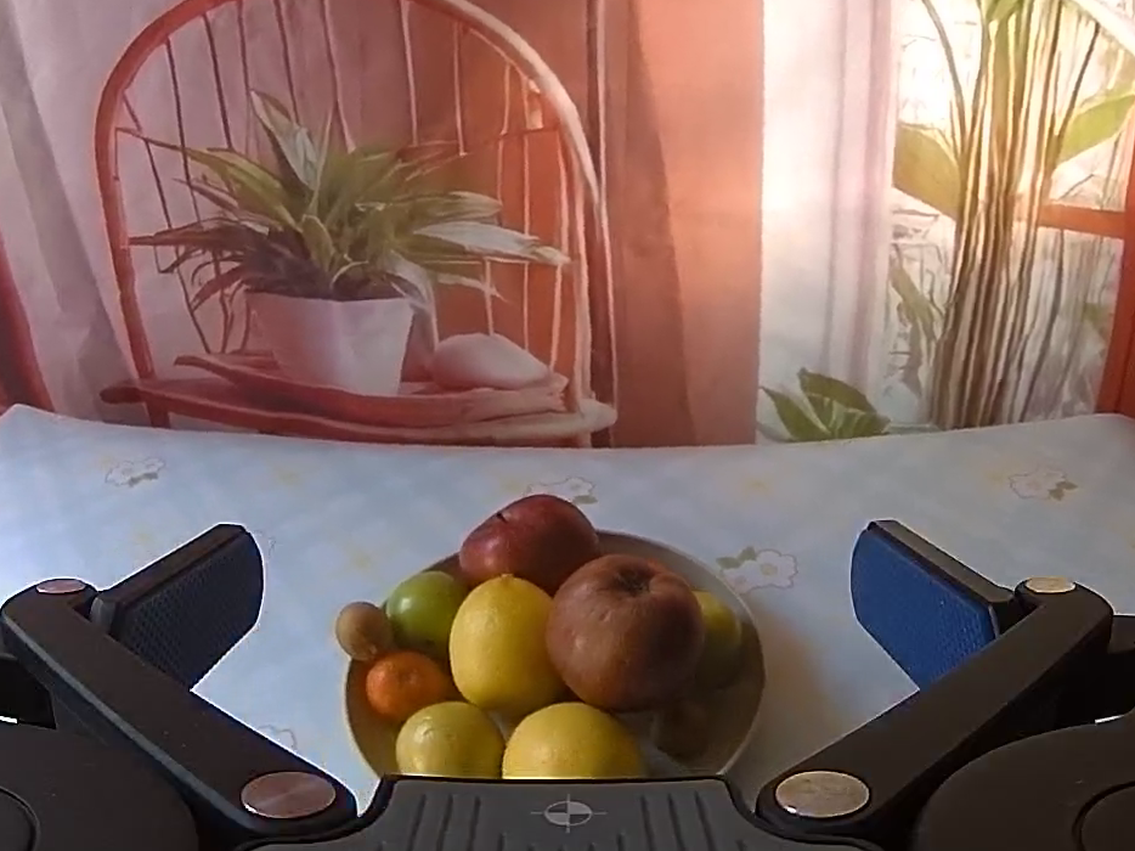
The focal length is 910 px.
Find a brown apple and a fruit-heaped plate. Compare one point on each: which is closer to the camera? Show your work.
Brown apple: at (622, 632), depth ≈ 33.5 cm
Fruit-heaped plate: at (730, 709), depth ≈ 37.3 cm
Depths: 33.5 < 37.3
Answer: brown apple
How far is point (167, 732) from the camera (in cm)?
6.3
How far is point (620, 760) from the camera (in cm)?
31.5
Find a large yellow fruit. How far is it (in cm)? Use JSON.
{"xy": [562, 742], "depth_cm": 32.1}
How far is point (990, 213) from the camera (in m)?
0.589
